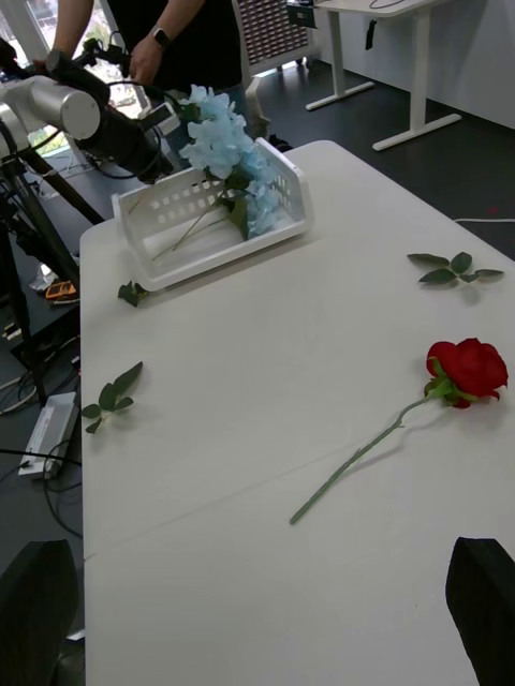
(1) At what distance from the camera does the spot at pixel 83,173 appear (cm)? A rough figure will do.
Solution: around 375 cm
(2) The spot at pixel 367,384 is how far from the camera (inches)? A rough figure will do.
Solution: around 23 in
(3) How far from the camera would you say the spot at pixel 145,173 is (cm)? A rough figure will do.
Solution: around 78 cm
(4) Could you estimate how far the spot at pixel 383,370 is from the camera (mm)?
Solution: around 581 mm
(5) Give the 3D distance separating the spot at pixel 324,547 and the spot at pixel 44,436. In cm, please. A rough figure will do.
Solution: around 143 cm
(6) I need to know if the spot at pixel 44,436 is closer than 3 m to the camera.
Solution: yes
